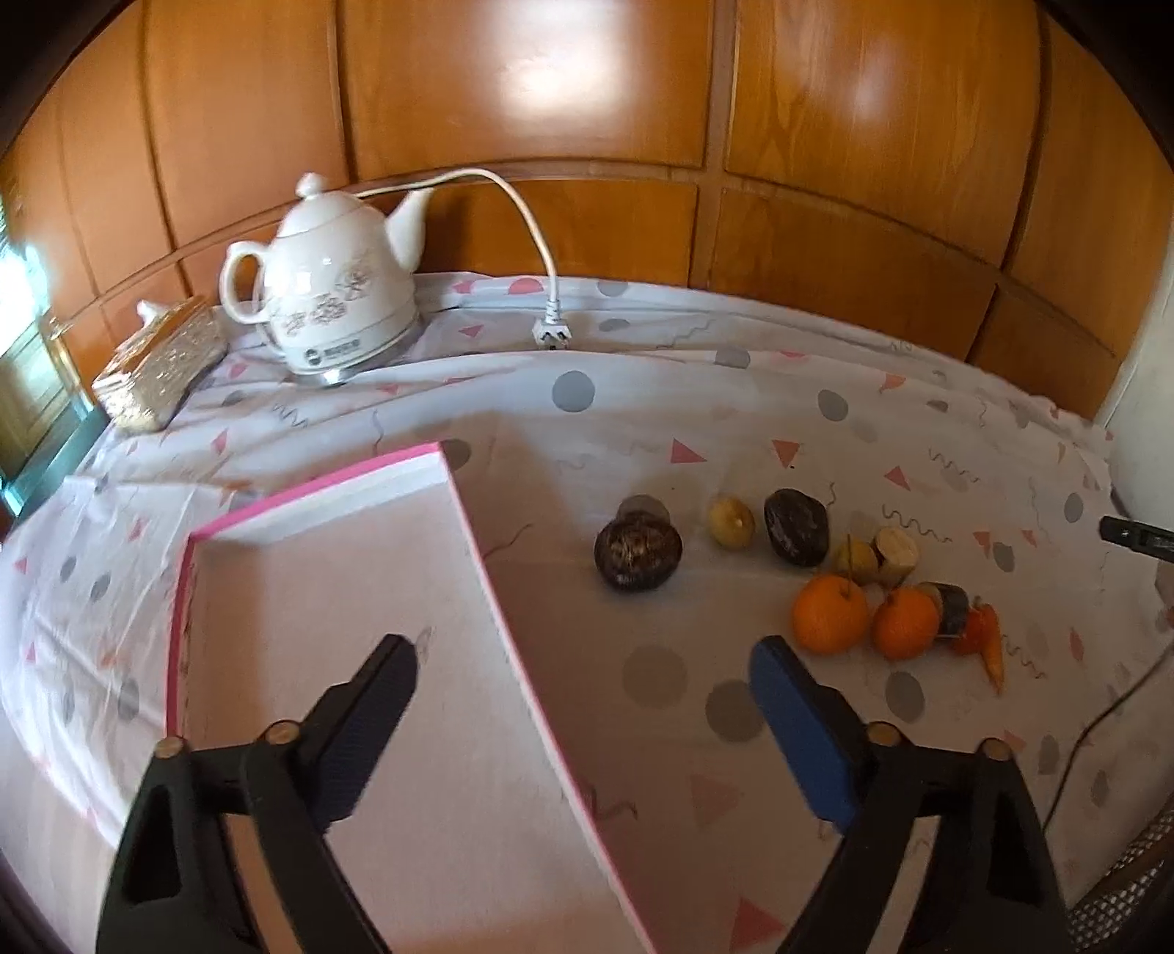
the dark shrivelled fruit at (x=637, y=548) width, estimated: 43 mm
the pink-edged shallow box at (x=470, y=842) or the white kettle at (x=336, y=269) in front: the pink-edged shallow box
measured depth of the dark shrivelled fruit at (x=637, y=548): 218 mm
